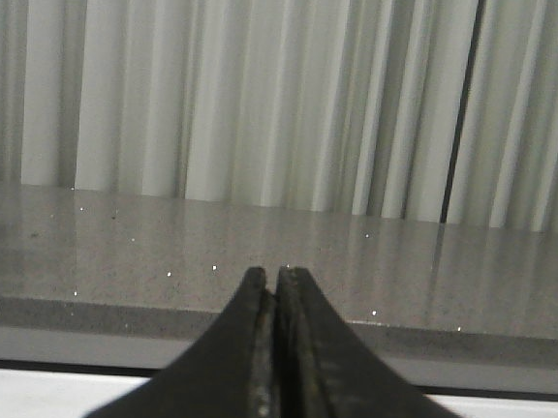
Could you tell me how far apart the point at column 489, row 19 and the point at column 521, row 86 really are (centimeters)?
18.1 centimeters
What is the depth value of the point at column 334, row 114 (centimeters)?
116.6 centimeters
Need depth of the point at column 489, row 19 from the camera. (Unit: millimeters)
1138 millimeters
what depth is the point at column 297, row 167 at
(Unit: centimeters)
123.8 centimeters
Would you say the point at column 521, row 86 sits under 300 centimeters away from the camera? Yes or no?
Yes
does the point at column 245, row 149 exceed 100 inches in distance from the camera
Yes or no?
No
